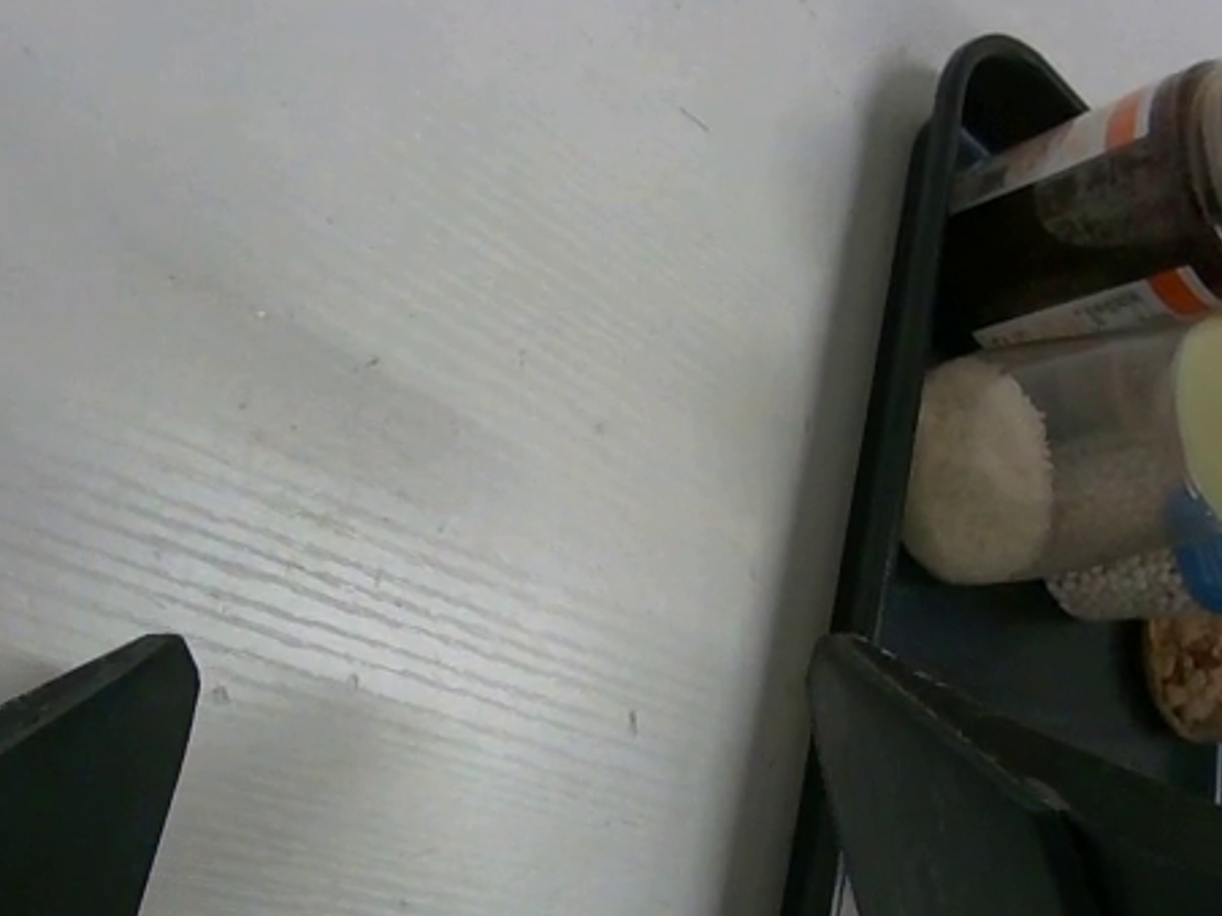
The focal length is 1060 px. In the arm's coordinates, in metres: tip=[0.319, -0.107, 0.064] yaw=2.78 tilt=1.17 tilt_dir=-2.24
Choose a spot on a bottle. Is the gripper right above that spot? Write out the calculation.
Bottle: at (1077, 453)
Going straight down, the gripper lands at: (336, 680)
Error right in the image ≈ 0.157 m
Error up in the image ≈ 0.054 m
Image right, in the arm's axes = (cos(yaw), sin(yaw)) = (cos(2.78), sin(2.78)) = (-0.935, 0.354)
Image up, in the arm's axes = (-sin(yaw), cos(yaw)) = (-0.354, -0.935)
Move = error right × image right + error up × image up = 0.157 × (-0.935, 0.354) + 0.054 × (-0.354, -0.935) = (-0.166, 0.005) m
Target = tip + move = (0.319, -0.107) + (-0.166, 0.005) = (0.153, -0.102) m
Length of the move = √((-0.166)² + 0.005²) = 0.166 m
Lined up (within 0.02 m)? 0.166 ≥ 0.02, so no
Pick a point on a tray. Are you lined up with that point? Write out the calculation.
Tray: at (998, 643)
Going straight down, the gripper lands at: (336, 680)
Error right in the image ≈ 0.208 m
Error up in the image ≈ 0.017 m
Image right, in the arm's axes = (cos(yaw), sin(yaw)) = (cos(2.78), sin(2.78)) = (-0.935, 0.354)
Image up, in the arm's axes = (-sin(yaw), cos(yaw)) = (-0.354, -0.935)
Move = error right × image right + error up × image up = 0.208 × (-0.935, 0.354) + 0.017 × (-0.354, -0.935) = (-0.200, 0.058) m
Target = tip + move = (0.319, -0.107) + (-0.200, 0.058) = (0.119, -0.049) m
Length of the move = √((-0.200)² + 0.058²) = 0.208 m
Lined up (within 0.02 m)? 0.208 ≥ 0.02, so no
